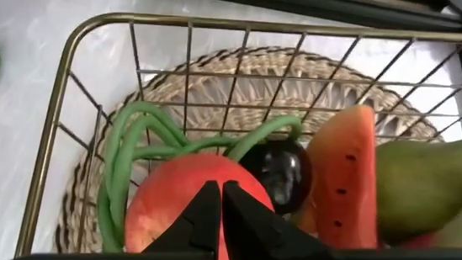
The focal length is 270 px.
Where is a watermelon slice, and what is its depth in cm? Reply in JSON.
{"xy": [346, 177], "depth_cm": 14.8}
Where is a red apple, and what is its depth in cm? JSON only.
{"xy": [172, 198], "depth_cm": 12.8}
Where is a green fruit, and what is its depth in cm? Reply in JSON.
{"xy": [424, 181], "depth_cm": 15.3}
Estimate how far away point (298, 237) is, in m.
0.064
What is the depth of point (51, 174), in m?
0.216
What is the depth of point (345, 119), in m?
0.160
